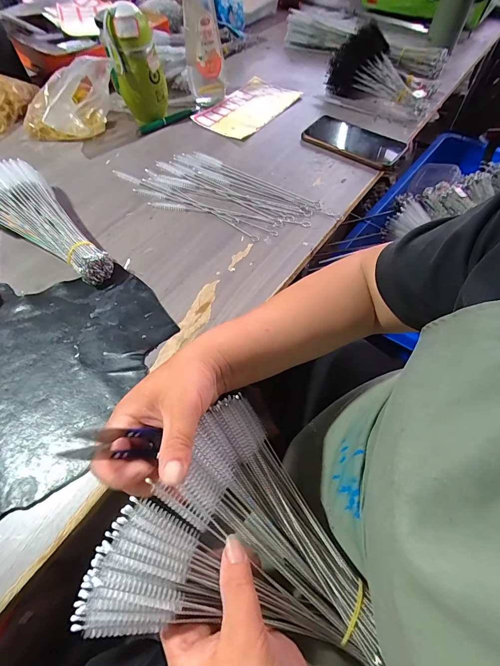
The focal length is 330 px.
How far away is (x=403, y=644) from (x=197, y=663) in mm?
125

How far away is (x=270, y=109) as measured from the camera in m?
0.615

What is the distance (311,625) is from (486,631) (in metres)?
0.161

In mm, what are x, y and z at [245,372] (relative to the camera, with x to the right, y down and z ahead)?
(-4, 36, 305)

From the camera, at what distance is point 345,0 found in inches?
33.39

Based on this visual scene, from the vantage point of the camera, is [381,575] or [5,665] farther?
[5,665]

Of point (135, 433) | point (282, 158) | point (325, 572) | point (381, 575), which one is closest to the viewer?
point (381, 575)

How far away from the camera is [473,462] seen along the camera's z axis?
157mm

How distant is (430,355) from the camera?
0.212 meters

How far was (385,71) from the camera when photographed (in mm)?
599

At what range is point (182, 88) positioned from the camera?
2.128 ft

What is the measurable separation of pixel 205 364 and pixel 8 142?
1.953 feet

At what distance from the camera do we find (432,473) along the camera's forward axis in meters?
0.166

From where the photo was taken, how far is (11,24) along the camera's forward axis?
25.42 inches

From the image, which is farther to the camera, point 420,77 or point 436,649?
point 420,77

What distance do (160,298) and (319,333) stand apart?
0.199 m

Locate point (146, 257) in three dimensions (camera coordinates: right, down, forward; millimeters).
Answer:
(-137, -99, 438)

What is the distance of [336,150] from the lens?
0.542m

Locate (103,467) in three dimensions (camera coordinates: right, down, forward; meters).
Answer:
(-0.101, 0.093, 0.229)

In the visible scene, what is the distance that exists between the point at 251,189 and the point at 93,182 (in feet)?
0.819

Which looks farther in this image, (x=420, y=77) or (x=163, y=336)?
(x=420, y=77)

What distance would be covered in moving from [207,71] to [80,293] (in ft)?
1.474

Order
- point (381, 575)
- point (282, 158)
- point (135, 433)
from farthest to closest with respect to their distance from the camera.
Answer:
point (282, 158), point (135, 433), point (381, 575)
